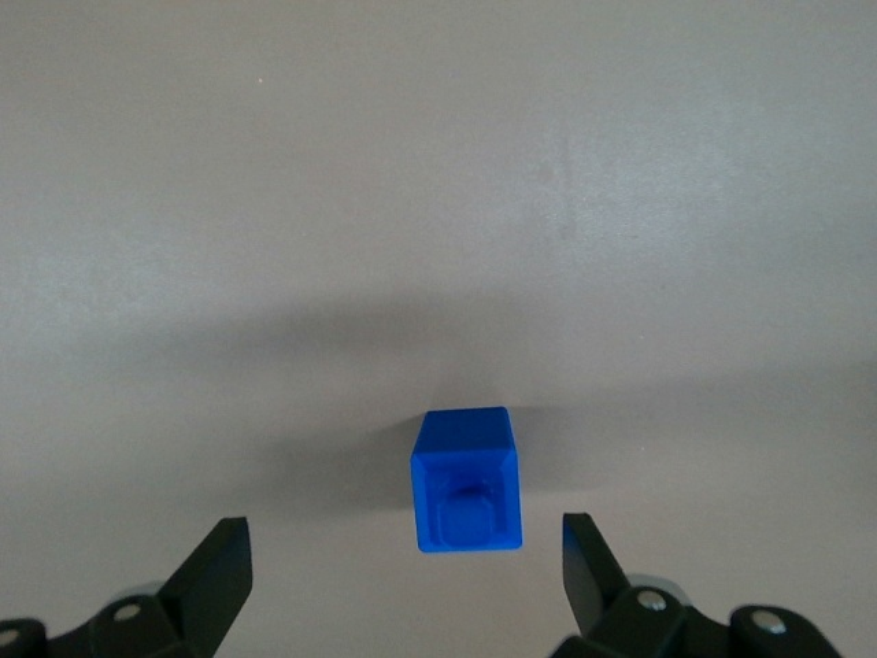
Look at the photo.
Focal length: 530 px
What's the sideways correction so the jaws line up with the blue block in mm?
18 mm to the right
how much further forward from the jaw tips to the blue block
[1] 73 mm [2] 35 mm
[1]
